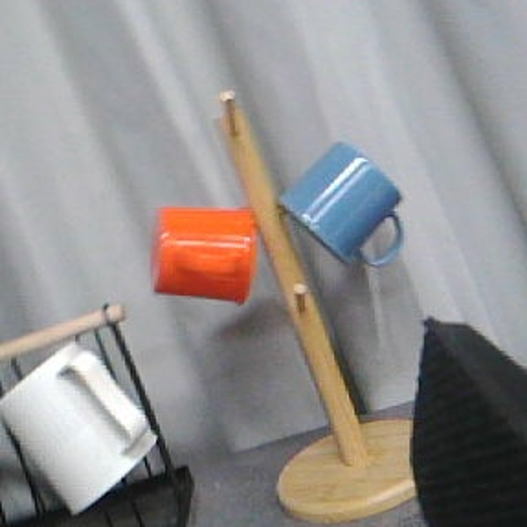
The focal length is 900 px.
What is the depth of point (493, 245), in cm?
79.2
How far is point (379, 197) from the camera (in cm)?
67.5
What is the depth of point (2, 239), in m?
0.82
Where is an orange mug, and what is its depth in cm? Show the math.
Location: (202, 245)
Edges: (152, 251), (255, 256)
Span in pixels = √((255 - 152)² + (256 - 251)²) = 103 px
Actual span ≈ 7.7 cm
Depth = focal length × actual span / span in pixels = 900 × 7.7 / 103 = 67.3 cm
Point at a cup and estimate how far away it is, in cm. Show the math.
Location: (72, 419)
Edges: (33, 372), (120, 478)
Span in pixels = √((120 - 33)² + (478 - 372)²) = 137 px
Actual span ≈ 10.2 cm
Depth = focal length × actual span / span in pixels = 900 × 10.2 / 137 = 67.0 cm
